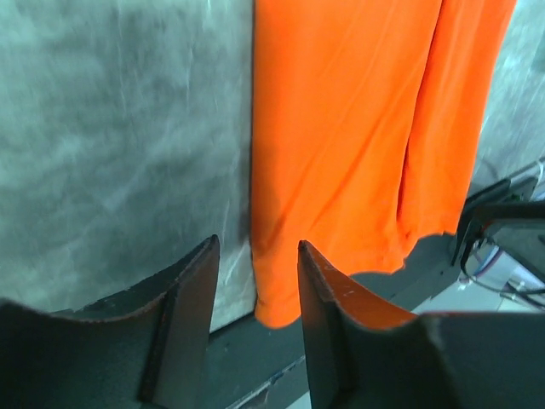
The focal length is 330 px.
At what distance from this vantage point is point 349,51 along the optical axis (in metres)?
0.158

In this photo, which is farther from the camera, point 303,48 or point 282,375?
point 282,375

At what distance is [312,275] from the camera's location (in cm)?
10.3

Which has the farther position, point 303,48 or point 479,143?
point 479,143

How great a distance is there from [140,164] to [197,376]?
0.077 m

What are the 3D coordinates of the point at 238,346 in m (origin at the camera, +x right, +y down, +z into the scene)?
(-0.020, 0.085, 0.203)

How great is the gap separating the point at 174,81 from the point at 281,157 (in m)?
0.056

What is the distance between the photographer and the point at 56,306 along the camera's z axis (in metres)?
0.125

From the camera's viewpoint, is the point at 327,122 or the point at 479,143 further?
the point at 479,143

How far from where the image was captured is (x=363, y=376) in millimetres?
55

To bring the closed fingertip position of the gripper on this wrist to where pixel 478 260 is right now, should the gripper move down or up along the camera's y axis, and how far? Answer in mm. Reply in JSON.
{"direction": "down", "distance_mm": 55}

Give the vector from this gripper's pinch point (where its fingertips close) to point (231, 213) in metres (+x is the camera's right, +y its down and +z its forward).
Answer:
(-0.013, -0.014, 0.010)

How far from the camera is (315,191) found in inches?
7.21

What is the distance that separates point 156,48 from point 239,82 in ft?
0.114

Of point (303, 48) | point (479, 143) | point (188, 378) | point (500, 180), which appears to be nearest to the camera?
point (188, 378)

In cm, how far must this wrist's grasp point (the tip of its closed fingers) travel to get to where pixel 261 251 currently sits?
2.4

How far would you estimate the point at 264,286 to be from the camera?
0.182m

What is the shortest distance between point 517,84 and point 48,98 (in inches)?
14.55

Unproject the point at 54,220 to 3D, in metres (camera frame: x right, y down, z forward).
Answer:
(-0.074, 0.005, 0.112)

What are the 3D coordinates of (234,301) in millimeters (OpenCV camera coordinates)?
(-21, 53, 187)

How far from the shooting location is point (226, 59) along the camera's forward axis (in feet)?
0.415

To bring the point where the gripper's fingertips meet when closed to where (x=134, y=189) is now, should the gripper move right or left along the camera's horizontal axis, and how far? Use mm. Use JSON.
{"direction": "left", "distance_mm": 46}

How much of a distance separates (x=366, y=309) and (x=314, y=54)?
11.2 centimetres

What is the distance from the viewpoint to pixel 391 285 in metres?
0.307

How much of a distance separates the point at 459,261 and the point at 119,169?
396 mm

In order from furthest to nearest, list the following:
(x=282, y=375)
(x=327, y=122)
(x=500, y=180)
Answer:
(x=500, y=180) → (x=282, y=375) → (x=327, y=122)

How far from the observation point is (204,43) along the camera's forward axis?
0.391 feet
